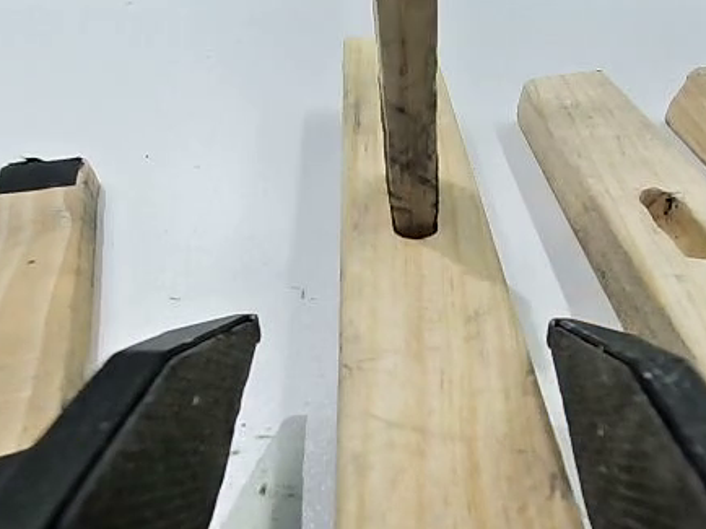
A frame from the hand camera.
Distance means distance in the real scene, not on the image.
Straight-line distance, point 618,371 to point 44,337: 4 inches.
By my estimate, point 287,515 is 4 inches from the camera.
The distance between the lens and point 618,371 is 3 inches.
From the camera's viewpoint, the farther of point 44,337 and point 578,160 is point 578,160.
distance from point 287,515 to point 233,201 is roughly 4 inches
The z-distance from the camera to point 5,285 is 5 inches.
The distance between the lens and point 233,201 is 7 inches.
